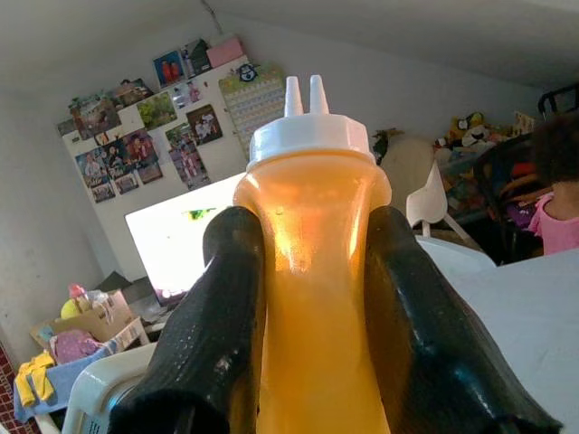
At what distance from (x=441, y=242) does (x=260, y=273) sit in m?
1.012

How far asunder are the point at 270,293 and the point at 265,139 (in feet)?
0.139

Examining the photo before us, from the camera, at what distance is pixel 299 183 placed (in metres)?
0.087

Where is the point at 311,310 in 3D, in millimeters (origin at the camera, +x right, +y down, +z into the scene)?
(5, 21, 80)

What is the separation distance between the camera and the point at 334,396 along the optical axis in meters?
0.078

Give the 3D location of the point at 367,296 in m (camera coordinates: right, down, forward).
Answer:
(0.017, 0.018, 0.080)

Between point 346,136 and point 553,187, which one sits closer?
point 346,136

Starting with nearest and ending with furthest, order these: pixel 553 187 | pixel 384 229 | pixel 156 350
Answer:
1. pixel 156 350
2. pixel 384 229
3. pixel 553 187

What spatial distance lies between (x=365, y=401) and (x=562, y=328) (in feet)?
1.230

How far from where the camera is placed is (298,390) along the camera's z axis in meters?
0.079

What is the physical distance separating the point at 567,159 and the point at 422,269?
3.344ft

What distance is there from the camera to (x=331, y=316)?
80mm

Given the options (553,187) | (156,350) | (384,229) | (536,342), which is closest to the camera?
(156,350)

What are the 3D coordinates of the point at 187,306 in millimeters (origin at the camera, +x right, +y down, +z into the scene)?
(-18, 16, 63)

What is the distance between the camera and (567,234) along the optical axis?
0.896m

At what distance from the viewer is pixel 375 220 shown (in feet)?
0.293

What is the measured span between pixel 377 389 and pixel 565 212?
1.043 meters

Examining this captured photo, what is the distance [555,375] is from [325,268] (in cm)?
32.6

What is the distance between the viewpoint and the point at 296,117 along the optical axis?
0.099m

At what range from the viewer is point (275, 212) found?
87 millimetres

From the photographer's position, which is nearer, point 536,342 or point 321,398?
point 321,398

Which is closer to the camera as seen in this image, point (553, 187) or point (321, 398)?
point (321, 398)

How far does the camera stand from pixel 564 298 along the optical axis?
0.397 metres
